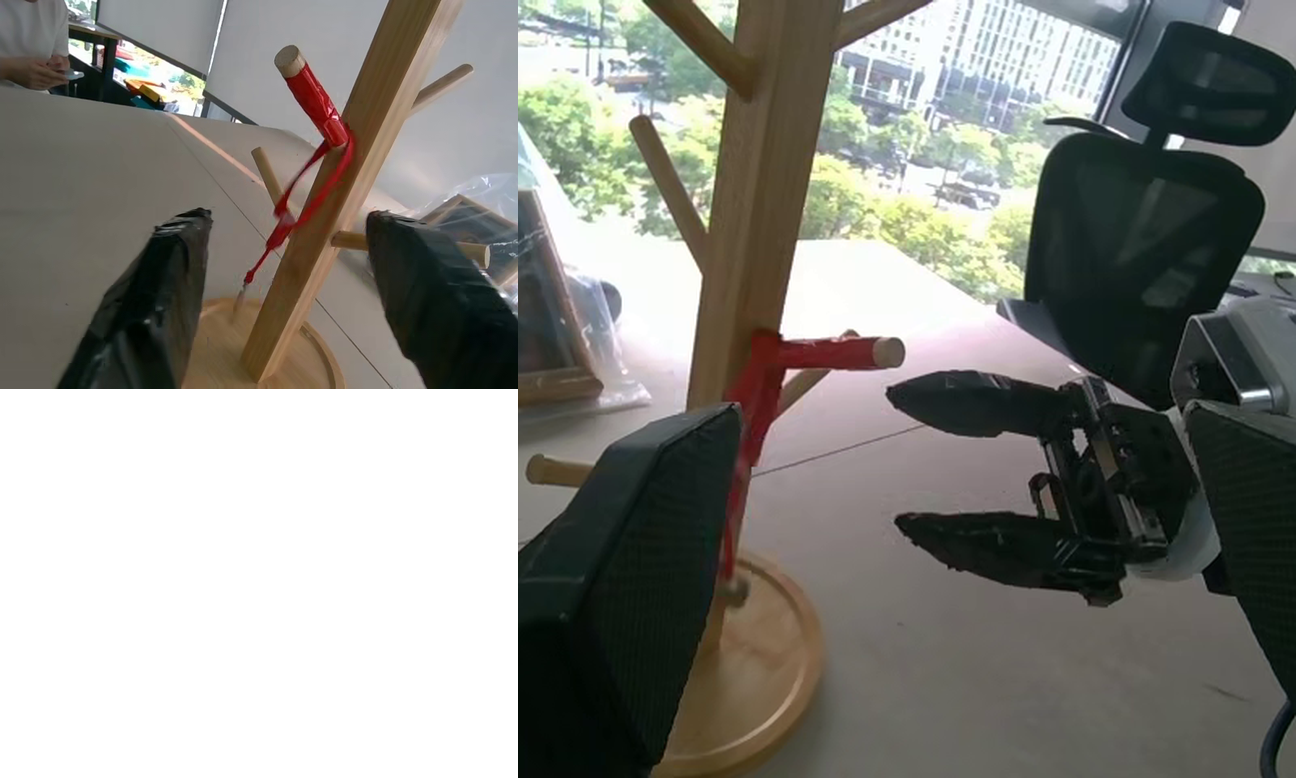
- what's the gap in depth from the point at (322,247) to the point at (230,377)
Measure in mm. Return JSON.
- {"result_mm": 46}
- Say which is more distant from the camera: the point at (304,377) or the point at (374,260). Return JSON.
- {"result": "point at (304,377)"}
- Compared to the point at (385,235), how much farther from the lens is the point at (219,207)? Measure in mm. Return JSON.
- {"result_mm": 317}
- What's the depth of the point at (360,371) in this frame? Measure in mm. Return JSON.
- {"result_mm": 250}
